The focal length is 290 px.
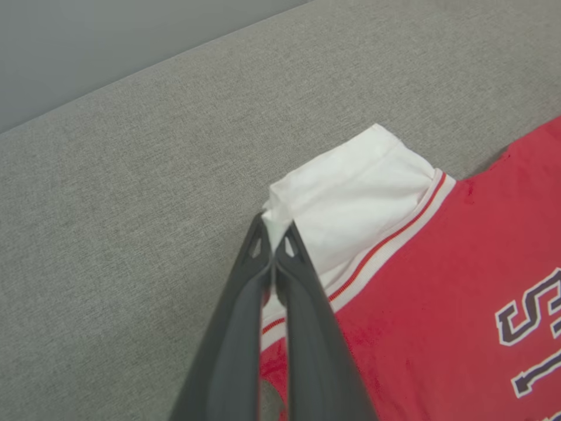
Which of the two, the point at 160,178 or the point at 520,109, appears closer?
the point at 160,178

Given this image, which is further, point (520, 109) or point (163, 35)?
point (163, 35)

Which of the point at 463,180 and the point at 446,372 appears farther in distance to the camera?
the point at 463,180

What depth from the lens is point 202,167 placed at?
0.198 m

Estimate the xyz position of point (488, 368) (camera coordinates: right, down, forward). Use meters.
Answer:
(0.126, 0.096, 0.178)

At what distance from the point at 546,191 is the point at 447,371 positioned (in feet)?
0.496

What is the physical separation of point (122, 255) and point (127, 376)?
70 mm

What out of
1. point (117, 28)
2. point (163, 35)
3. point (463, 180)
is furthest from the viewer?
point (163, 35)

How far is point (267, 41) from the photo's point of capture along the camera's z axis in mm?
251

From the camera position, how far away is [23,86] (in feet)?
1.190

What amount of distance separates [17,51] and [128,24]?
0.472 feet

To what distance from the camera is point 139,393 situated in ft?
0.507

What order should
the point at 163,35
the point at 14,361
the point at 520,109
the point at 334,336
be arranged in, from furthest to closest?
1. the point at 163,35
2. the point at 520,109
3. the point at 14,361
4. the point at 334,336

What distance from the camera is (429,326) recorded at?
180mm

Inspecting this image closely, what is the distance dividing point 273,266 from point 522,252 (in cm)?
20.5

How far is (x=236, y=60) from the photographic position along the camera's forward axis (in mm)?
240

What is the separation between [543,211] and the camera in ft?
0.689

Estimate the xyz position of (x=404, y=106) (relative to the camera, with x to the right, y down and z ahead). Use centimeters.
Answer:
(9.8, -8.3, 22.9)

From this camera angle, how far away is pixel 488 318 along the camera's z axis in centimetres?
18.6

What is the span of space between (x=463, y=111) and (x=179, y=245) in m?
0.240

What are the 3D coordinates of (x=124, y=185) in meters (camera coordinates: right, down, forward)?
(-0.108, -0.018, 0.190)

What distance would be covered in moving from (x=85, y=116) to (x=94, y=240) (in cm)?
10.9

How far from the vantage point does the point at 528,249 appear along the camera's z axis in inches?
7.95
